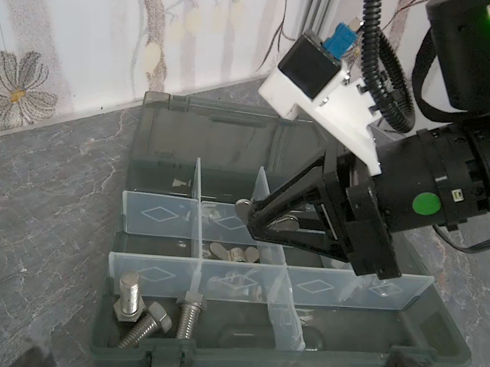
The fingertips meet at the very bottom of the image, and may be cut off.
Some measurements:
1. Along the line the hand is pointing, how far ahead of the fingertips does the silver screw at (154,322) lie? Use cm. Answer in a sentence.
The axial distance from the jaws to the silver screw at (154,322) is 11.8 cm.
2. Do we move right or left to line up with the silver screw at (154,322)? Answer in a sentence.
Relative to the end effector, the silver screw at (154,322) falls on the left.
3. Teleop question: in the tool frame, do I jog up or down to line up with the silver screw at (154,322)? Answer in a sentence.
To aim directly at the silver screw at (154,322), the end effector must shift, in its own frame, down.
